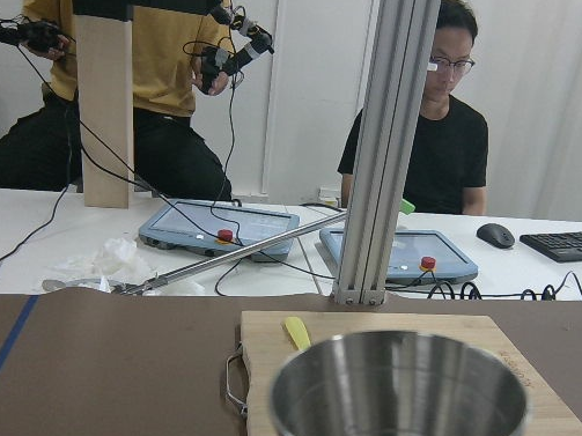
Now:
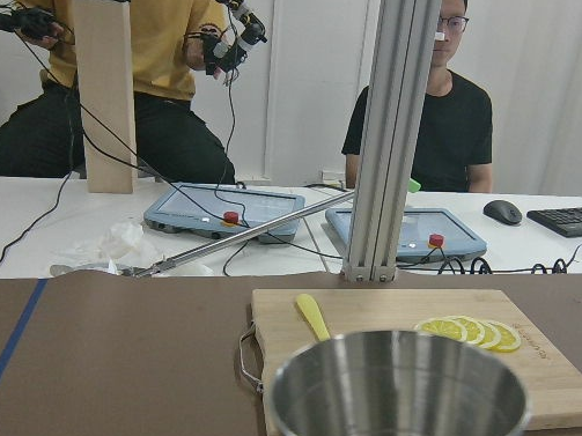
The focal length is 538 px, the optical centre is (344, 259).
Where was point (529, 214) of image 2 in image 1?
[522, 238]
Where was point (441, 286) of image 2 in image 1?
[430, 311]
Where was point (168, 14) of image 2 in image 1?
[171, 33]
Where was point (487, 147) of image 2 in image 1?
[482, 170]
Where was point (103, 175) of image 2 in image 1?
[100, 189]
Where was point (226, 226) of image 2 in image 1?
[220, 243]
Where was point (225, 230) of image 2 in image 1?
[218, 248]
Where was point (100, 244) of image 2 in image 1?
[93, 259]
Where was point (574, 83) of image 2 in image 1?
[570, 109]
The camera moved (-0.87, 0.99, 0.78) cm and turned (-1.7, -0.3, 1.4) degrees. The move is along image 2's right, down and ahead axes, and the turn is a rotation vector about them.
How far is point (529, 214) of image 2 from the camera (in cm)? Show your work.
Same point in image 1: (522, 238)
Lens distortion: small
Corrected for the turn = (522, 238) rotated by (1.7, 0.3, -1.4) degrees = (525, 218)
Parallax in x = 525 − 529 = -4 px, too small to triangulate
Depth ≈ 138.8 cm
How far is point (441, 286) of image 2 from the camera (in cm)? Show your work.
Same point in image 1: (430, 311)
Lens distortion: small
Corrected for the turn = (430, 311) rotated by (1.7, 0.3, -1.4) degrees = (434, 293)
Parallax in x = 434 − 441 = -7 px, too small to triangulate
Depth ≈ 73.6 cm
